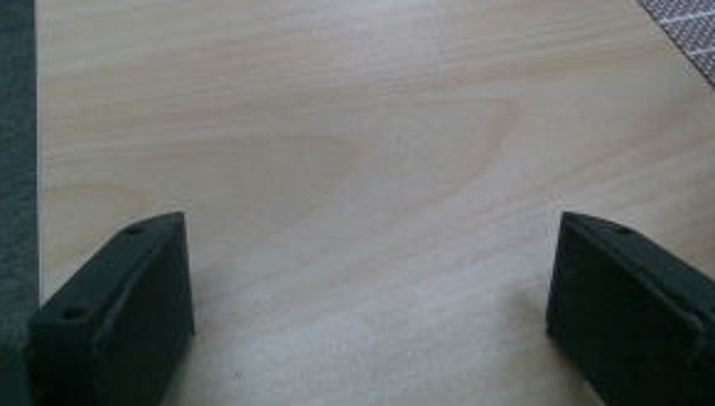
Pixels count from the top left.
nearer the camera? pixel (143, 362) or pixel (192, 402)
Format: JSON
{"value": "pixel (143, 362)"}
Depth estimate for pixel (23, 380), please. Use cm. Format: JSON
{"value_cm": 5.5}
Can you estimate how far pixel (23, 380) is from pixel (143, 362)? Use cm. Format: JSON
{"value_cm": 1.7}
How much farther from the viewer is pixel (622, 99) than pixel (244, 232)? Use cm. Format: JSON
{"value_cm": 2.6}
